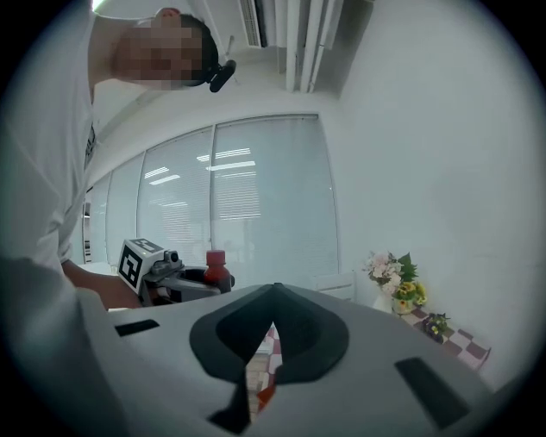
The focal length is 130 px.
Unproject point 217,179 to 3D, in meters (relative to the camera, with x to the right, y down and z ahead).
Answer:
(-0.489, -0.345, 1.086)

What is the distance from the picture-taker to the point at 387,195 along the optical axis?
27.30 inches

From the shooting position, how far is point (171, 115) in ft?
3.882

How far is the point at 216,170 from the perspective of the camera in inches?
43.04

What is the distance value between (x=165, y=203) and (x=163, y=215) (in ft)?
0.376

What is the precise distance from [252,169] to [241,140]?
333 mm

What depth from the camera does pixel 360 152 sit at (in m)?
0.928

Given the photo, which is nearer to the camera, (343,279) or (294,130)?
(343,279)

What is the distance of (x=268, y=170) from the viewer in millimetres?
1063

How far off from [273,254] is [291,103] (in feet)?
4.894

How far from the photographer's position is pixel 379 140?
2.208 ft

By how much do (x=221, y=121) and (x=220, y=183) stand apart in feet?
2.241

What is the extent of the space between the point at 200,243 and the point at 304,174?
1.074 m

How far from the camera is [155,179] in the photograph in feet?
3.715

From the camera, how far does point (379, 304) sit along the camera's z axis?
41.6 cm

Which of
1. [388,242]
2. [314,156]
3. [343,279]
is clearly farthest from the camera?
[314,156]

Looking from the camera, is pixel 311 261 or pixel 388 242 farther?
pixel 311 261

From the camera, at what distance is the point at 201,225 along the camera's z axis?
3.480ft

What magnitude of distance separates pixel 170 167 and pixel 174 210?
0.484 meters

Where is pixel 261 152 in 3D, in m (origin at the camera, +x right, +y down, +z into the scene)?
(-0.100, -0.586, 1.078)

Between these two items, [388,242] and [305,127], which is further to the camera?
[305,127]

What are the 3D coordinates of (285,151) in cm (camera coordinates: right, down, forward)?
(10.4, -58.9, 106.6)

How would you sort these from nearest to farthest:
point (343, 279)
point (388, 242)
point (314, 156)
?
1. point (388, 242)
2. point (343, 279)
3. point (314, 156)
